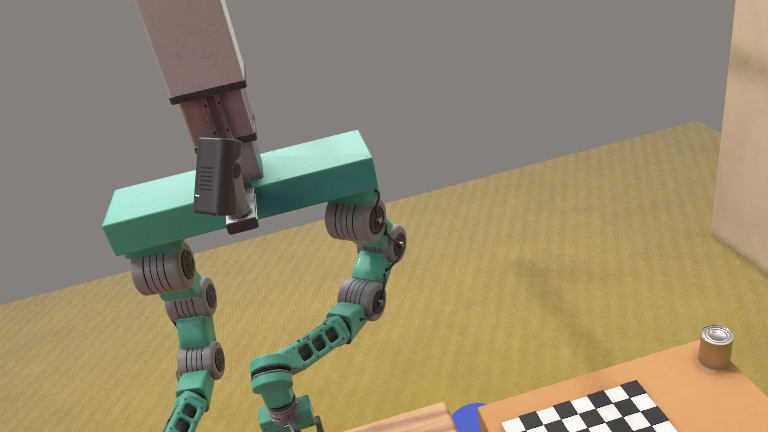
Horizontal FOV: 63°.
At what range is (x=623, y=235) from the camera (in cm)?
369.0

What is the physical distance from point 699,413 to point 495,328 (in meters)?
1.245

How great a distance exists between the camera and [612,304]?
3.203m

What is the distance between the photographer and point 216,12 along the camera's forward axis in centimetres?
118.0

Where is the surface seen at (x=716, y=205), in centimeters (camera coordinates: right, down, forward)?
(183.2, -5.8, 345.5)

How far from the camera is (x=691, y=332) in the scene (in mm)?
2946

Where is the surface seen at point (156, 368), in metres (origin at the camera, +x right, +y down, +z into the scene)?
(-1.231, 0.825, 3.393)

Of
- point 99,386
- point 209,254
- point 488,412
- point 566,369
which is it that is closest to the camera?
point 488,412

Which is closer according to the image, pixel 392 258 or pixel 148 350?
pixel 392 258

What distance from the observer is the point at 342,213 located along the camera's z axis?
1489mm

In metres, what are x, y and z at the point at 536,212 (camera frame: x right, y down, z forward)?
(0.989, -0.023, 4.066)

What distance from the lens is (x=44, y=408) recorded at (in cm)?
327.4

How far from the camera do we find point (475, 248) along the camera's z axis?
383.8cm

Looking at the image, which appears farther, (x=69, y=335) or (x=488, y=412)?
(x=69, y=335)

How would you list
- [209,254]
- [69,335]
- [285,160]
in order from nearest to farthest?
[285,160]
[69,335]
[209,254]

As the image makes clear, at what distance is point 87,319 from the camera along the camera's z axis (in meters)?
3.909

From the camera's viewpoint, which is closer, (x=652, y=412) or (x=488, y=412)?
(x=652, y=412)

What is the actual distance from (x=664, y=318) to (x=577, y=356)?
19.64 inches

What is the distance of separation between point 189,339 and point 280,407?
40.6 cm

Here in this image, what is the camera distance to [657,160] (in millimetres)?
4368

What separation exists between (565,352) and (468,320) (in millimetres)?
531

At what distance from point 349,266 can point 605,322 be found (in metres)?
1.554

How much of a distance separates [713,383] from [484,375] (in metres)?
1.049
